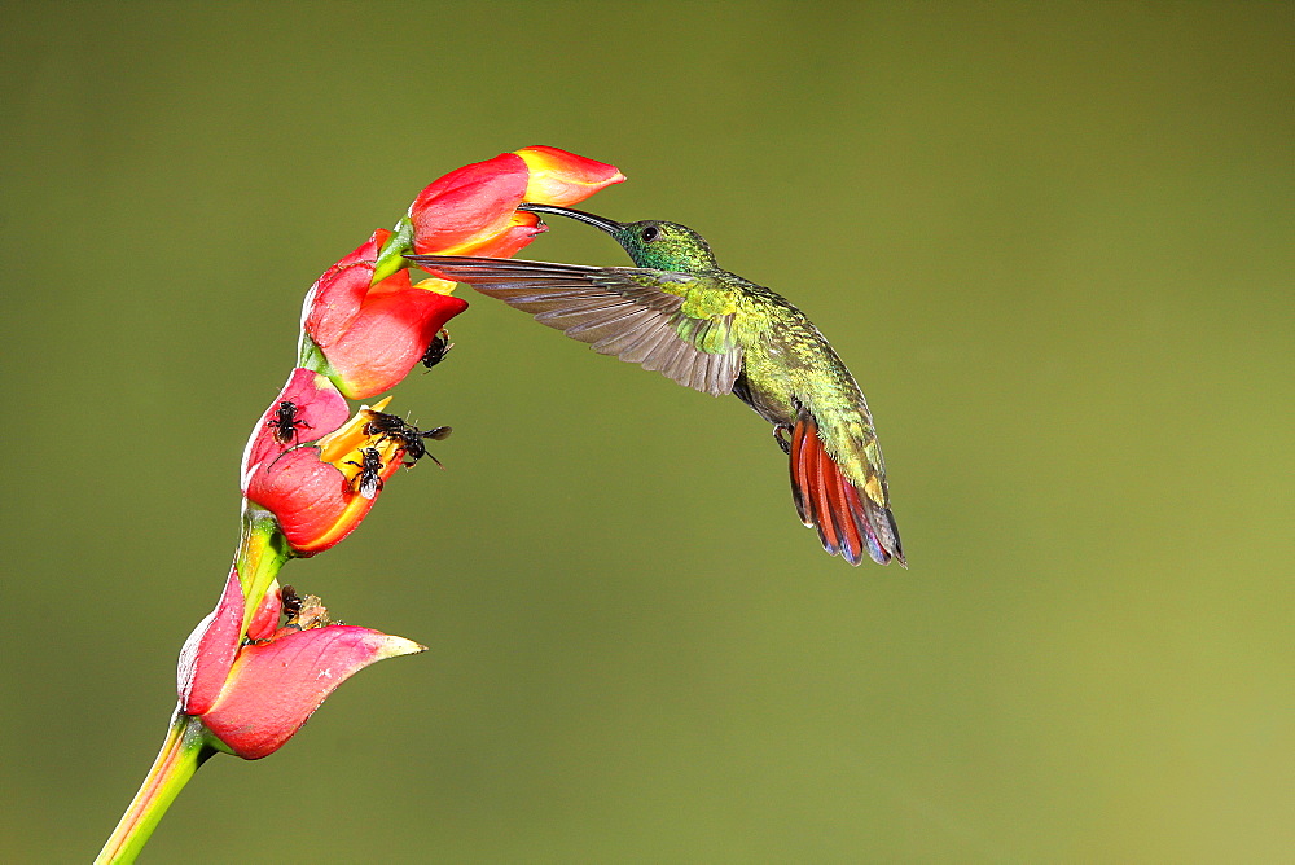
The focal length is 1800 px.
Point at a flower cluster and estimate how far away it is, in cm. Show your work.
Position in the image: (346, 447)
Endpoints: (211, 732), (496, 157)
Apparent span = √((496 - 211)² + (732 - 157)²) = 642 px
Real span ≈ 11.7 cm
Depth = focal length × real span / apparent span = 1800 × 11.7 / 642 = 32.8 cm
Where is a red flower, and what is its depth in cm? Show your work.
Position in the image: (271, 668)
Endpoints: (180, 694), (424, 648)
Apparent span = √((424 - 180)² + (694 - 648)²) = 248 px
Real span ≈ 4.4 cm
Depth = focal length × real span / apparent span = 1800 × 4.4 / 248 = 31.9 cm
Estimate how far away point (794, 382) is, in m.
0.438
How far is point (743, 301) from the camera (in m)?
0.419
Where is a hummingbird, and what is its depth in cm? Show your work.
Position in the image: (716, 359)
Endpoints: (522, 207), (903, 553)
Apparent span = √((903 - 522)² + (553 - 207)²) = 515 px
Real span ≈ 11.8 cm
Depth = focal length × real span / apparent span = 1800 × 11.8 / 515 = 41.2 cm
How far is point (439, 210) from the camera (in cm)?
33.5
